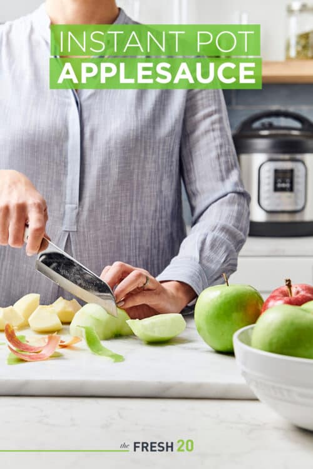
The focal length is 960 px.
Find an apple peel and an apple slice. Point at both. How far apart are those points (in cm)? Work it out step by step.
Apple peel: at (42, 353), depth ≈ 116.7 cm
Apple slice: at (100, 322), depth ≈ 124.8 cm
Difference in the image plane ≈ 7.2 cm
Depth difference = 124.8 − 116.7 = 8.1 cm
Straight-line distance = √(difference in the image plane² + depth difference²) = √(7.2² + 8.1²) = 10.8 cm
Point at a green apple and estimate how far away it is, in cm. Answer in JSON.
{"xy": [226, 313], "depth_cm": 115.9}
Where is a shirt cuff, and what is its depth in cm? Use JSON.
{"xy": [185, 274], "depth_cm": 139.7}
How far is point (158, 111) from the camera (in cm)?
157.3
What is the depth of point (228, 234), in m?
1.491
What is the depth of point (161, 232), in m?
1.597
